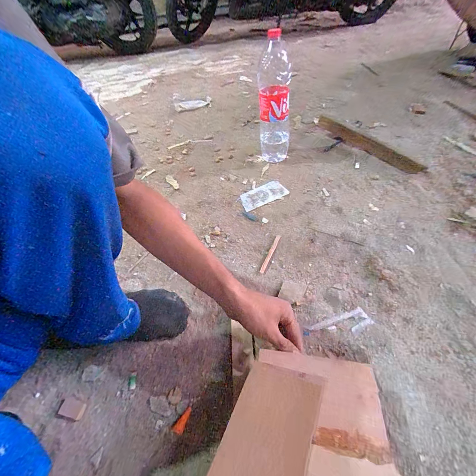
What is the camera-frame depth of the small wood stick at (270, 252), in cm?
53.3
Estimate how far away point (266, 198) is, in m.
0.669
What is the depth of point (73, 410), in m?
0.363
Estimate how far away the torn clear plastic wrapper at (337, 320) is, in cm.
42.3
